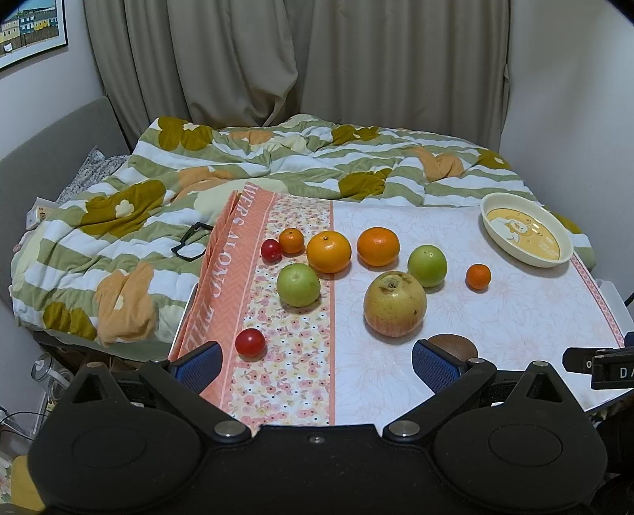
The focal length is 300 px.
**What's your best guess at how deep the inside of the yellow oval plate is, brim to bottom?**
Approx. 29 mm.

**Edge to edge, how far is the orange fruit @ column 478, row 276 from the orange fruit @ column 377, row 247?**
Approx. 99 mm.

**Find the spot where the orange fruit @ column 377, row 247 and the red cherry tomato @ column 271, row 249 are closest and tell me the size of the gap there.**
Approx. 106 mm.

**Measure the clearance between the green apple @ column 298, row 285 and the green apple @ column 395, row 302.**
Approx. 57 mm.

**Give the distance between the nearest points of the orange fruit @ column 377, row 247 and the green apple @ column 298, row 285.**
Approx. 79 mm.

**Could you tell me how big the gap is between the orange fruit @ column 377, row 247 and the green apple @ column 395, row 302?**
Approx. 64 mm.

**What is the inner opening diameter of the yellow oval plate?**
Approx. 191 mm.

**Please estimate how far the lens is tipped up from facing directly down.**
Approx. 47 degrees.

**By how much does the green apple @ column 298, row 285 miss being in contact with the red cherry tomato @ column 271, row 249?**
Approx. 61 mm.

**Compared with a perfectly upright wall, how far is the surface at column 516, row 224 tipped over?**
Approx. 89 degrees.

